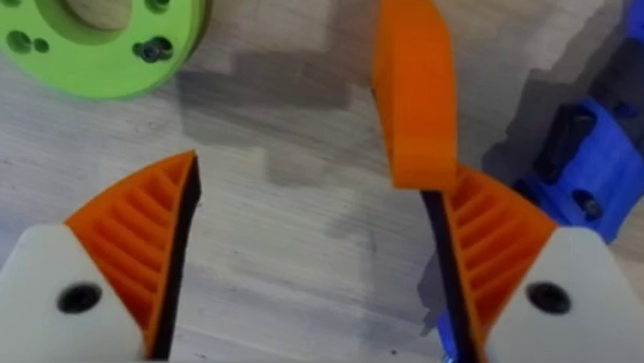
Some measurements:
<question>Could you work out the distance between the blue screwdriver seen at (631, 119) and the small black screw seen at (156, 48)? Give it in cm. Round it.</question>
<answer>approx. 19 cm</answer>
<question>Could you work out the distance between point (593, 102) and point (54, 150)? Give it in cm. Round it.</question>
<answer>approx. 25 cm</answer>
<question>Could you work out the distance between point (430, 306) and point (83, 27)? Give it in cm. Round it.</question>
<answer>approx. 24 cm</answer>
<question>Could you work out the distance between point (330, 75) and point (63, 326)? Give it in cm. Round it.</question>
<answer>approx. 17 cm</answer>
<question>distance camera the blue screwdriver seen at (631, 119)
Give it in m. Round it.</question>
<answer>approx. 0.22 m</answer>
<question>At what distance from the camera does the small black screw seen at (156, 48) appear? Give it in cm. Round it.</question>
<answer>approx. 22 cm</answer>
